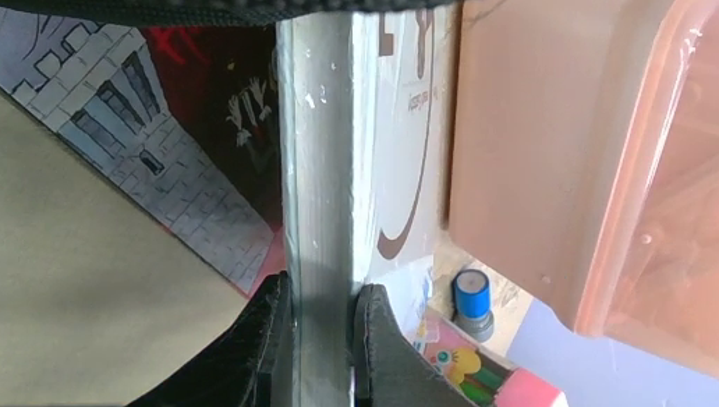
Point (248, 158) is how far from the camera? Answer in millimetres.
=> It's roughly 235 mm from the lens.
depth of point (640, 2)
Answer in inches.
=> The depth is 10.5 in.
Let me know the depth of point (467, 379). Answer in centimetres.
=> Somewhere near 35.0 cm.
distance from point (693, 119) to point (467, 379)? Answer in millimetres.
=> Approximately 185 mm.
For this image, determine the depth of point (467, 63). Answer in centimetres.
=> Its depth is about 32.9 cm.
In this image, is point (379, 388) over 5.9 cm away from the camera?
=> yes
